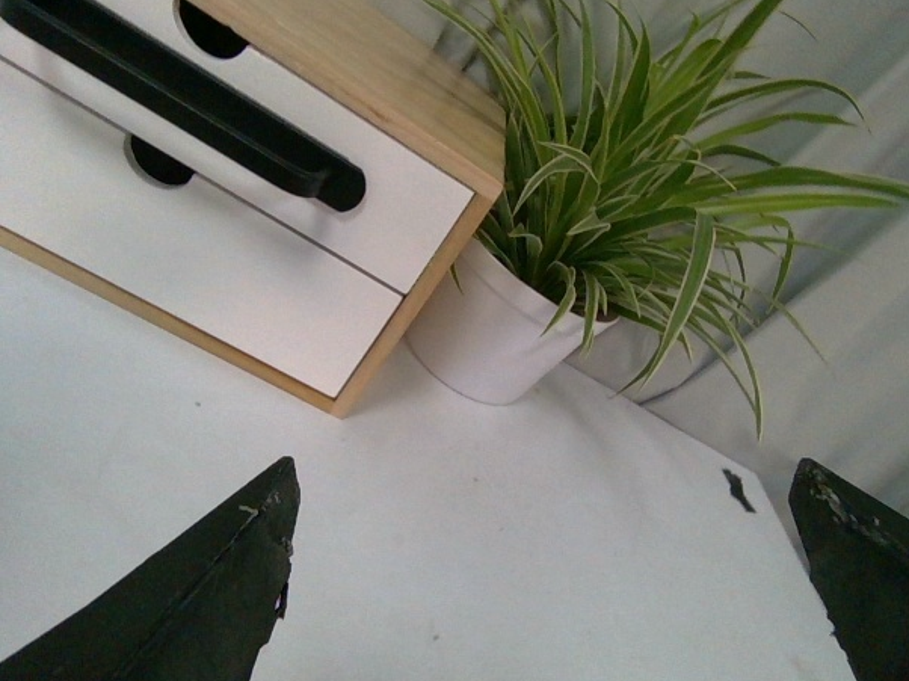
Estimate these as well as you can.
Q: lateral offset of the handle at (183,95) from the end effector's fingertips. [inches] Maybe 6.2 inches to the left.
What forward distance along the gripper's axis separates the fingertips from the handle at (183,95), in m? Around 0.237 metres forward.
